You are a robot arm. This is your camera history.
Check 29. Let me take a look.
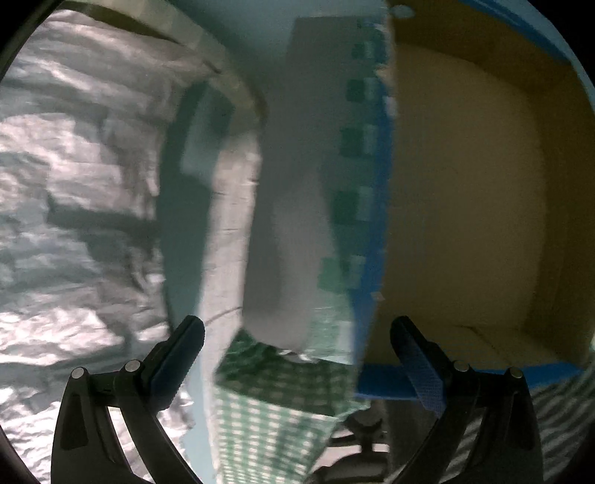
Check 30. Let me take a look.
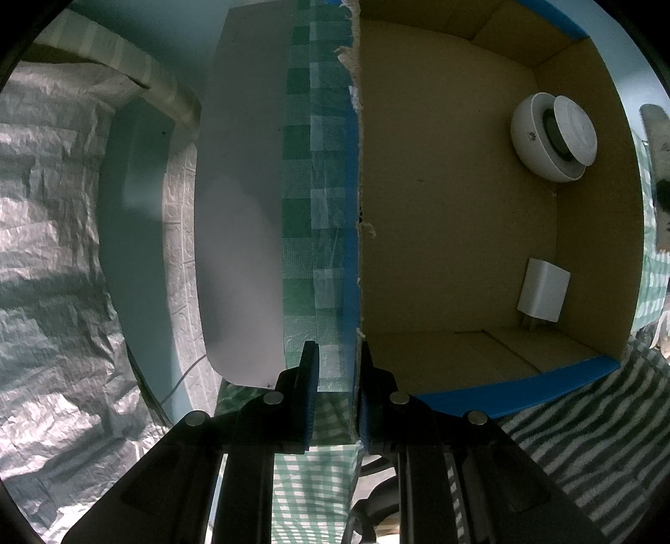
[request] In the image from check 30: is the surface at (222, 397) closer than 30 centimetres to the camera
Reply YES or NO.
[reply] NO
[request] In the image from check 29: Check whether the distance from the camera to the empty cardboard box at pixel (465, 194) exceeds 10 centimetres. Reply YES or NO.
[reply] YES
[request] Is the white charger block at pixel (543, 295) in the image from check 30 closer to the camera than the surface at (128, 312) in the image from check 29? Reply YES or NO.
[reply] YES
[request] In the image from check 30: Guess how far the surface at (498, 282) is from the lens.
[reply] approximately 19.1 centimetres
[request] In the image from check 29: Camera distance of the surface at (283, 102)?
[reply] approximately 19.0 centimetres
